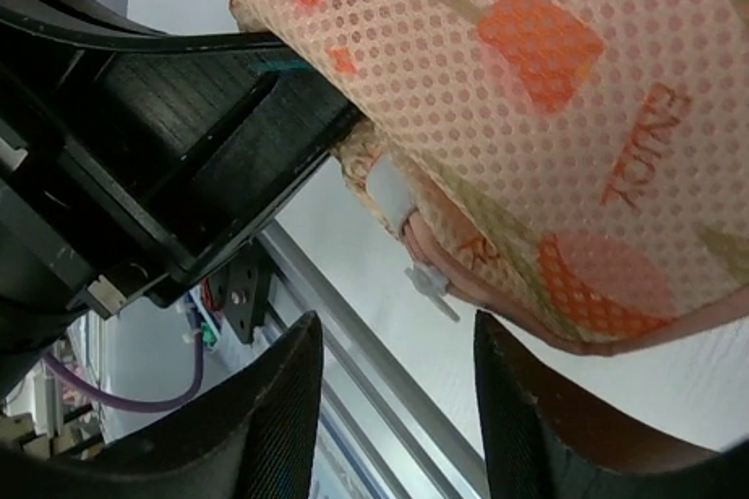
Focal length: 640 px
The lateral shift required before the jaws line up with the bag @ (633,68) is 0.04 m right.
